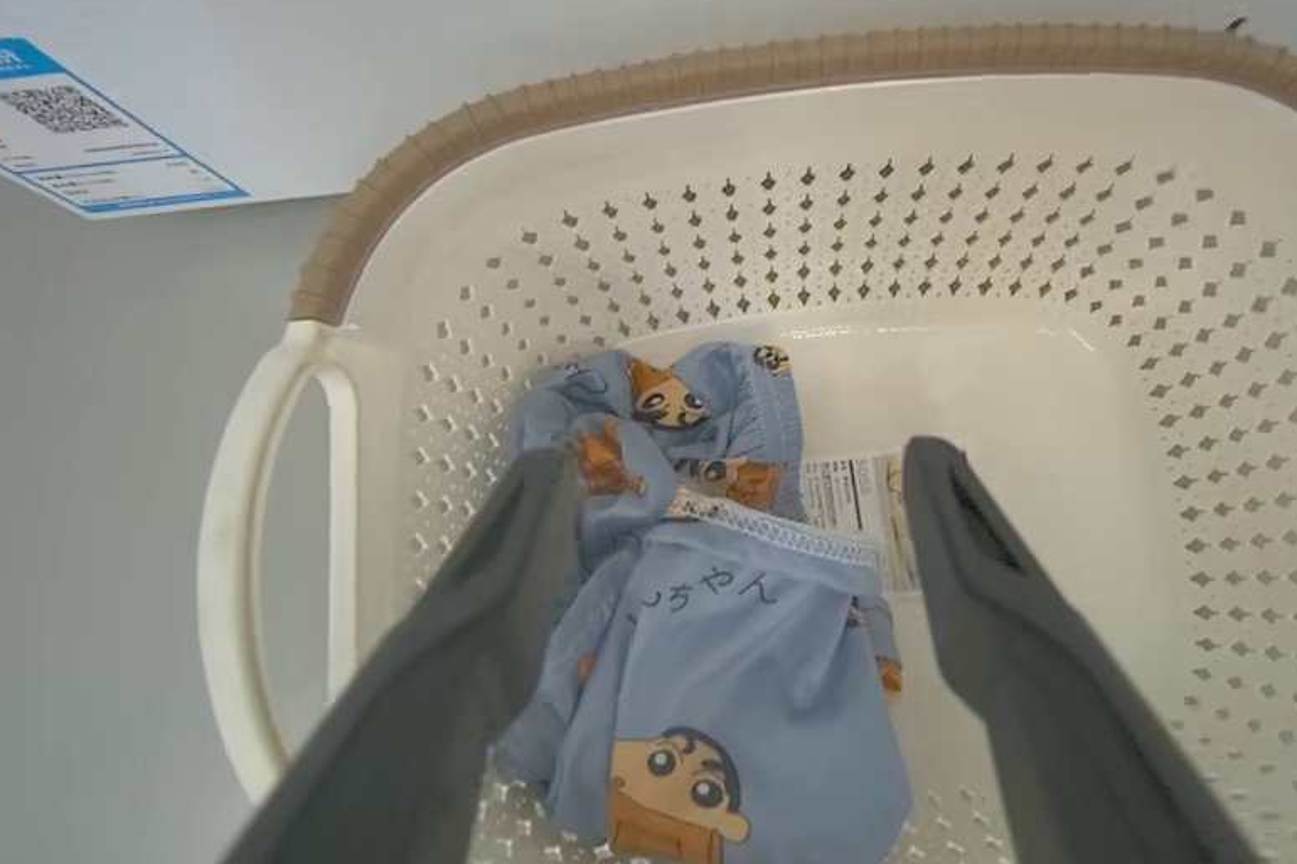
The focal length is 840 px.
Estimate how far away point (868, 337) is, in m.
0.328
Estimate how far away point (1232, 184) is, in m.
0.237
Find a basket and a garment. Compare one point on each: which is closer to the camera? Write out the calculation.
Basket: pixel (1077, 240), depth ≈ 28.7 cm
Garment: pixel (762, 661), depth ≈ 22.8 cm
Depths: 22.8 < 28.7
Closer to the camera: garment
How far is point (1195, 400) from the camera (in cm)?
28.7
